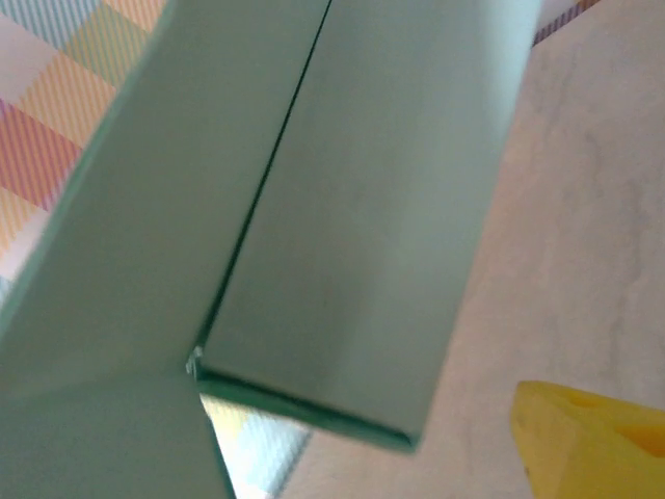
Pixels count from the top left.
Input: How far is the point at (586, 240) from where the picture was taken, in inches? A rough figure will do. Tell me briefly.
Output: Maybe 12 inches.
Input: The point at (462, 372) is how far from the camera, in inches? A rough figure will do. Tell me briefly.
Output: That's 13 inches.
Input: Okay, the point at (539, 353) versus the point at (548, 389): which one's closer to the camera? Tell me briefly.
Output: The point at (548, 389), by the look of it.
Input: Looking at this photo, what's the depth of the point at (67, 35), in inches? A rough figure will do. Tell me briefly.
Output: The point at (67, 35) sits about 19 inches away.
